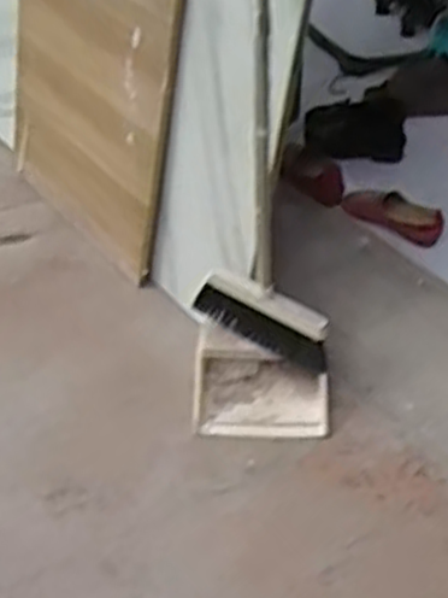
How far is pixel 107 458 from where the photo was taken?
169.5 cm

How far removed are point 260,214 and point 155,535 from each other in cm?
60.7

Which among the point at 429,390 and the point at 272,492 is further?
the point at 429,390

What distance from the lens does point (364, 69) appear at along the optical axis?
2.46 m

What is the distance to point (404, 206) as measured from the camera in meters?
2.02

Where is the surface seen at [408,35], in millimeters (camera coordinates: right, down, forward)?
(511, -714, 2590)

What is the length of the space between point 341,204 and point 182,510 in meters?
0.80

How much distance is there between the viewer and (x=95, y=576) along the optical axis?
155.4cm

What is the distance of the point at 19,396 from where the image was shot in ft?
5.93

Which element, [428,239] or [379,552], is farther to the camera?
[428,239]

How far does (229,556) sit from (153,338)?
54.8cm

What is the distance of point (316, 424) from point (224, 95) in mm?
635

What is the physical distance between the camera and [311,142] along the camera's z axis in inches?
86.30

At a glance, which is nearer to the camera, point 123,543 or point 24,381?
point 123,543

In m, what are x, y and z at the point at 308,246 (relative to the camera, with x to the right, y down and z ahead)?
(0.188, -0.112, 2.018)

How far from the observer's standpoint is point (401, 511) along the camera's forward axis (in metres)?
1.60

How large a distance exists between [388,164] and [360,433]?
70.9 cm

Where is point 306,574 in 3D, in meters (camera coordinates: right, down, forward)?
(0.142, 0.474, 1.518)

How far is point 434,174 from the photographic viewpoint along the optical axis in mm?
2075

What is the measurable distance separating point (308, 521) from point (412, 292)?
0.60 m

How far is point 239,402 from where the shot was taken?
6.004 feet
